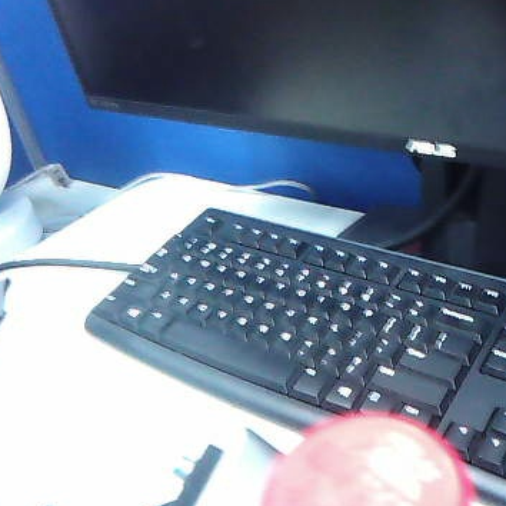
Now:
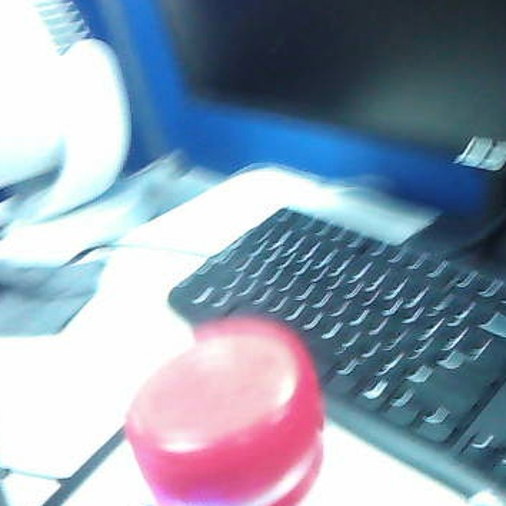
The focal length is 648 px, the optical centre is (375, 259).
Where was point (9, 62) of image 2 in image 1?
out of view
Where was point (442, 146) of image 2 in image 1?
[392, 136]
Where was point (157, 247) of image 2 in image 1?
[68, 262]
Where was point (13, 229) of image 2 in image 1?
out of view
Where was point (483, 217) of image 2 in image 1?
[427, 206]
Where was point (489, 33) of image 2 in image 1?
[443, 20]
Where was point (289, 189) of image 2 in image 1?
[204, 190]
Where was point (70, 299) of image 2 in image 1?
out of view
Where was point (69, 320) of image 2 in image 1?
out of view
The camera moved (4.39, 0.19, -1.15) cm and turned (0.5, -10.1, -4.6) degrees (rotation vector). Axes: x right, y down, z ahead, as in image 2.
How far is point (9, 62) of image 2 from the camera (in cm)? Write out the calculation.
Match in image 1: out of view, so can't triangulate
Estimated depth: about 60.3 cm
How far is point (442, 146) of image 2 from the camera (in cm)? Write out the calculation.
Match in image 1: (392, 136)
Lens distortion: small
Without the rotation = (392, 136) rotated by (-0.5, 10.1, 4.6) degrees = (518, 146)
Disparity in x = 518 - 442 = 76 px
Pixels from centre = 518 - 375 = 143 px
Depth = (focal length * move right - pixels from centre * move ahead) / disparity = (648 * 4.39 - 143 * (-1.15)) / 76 = (2844.72 - (-164.45)) / 76 = 3009.17 / 76 = 39.6 cm
